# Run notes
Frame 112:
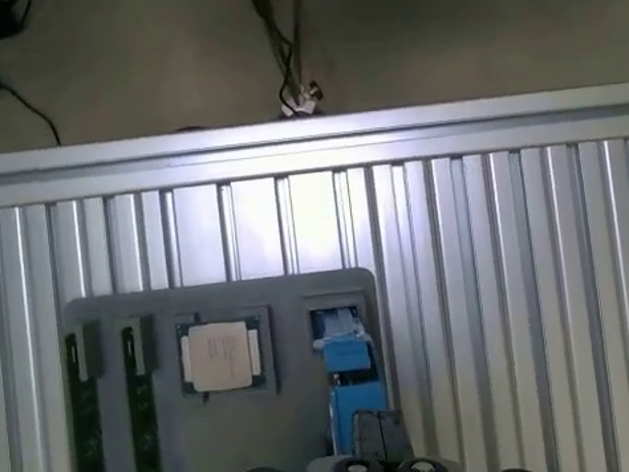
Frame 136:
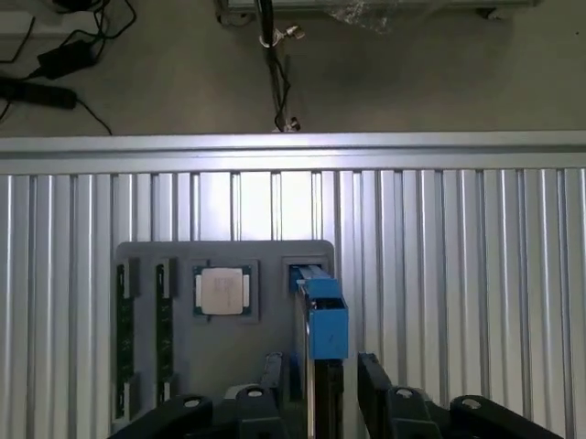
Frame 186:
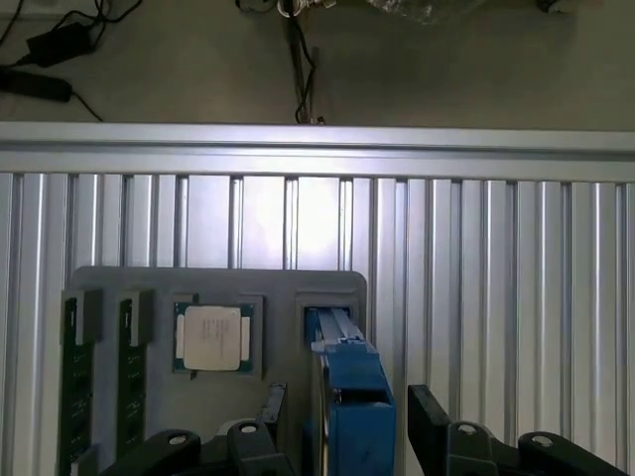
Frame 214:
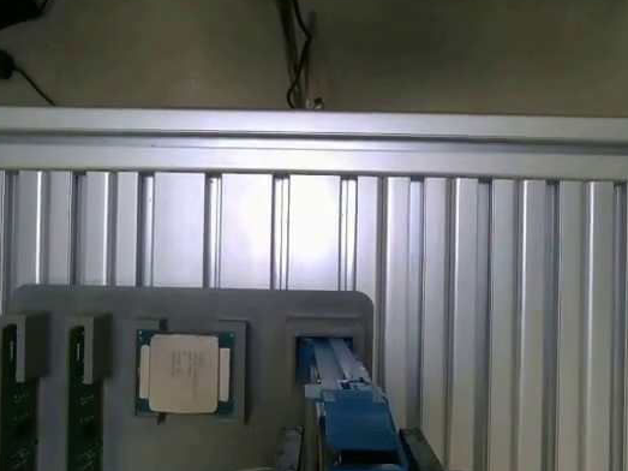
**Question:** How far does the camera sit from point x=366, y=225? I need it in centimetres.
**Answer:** 28cm

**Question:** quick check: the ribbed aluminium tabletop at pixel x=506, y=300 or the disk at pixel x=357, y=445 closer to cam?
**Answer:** the disk

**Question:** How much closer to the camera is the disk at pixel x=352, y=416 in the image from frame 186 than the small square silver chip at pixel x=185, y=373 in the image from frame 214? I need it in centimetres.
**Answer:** 13cm

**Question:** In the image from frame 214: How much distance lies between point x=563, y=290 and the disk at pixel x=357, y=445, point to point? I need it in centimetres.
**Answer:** 22cm

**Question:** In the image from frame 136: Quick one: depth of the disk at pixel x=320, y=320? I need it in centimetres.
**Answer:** 18cm

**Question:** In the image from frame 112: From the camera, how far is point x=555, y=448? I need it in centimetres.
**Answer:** 34cm

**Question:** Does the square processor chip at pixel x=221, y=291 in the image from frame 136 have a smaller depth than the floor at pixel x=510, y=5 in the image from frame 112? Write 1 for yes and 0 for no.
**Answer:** 1

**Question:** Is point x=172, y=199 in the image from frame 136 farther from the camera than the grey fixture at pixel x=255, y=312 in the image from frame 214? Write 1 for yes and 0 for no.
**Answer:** 1

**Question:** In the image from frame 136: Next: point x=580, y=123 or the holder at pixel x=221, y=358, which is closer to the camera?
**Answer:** the holder at pixel x=221, y=358

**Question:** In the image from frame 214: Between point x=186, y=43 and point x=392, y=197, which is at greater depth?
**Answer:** point x=186, y=43

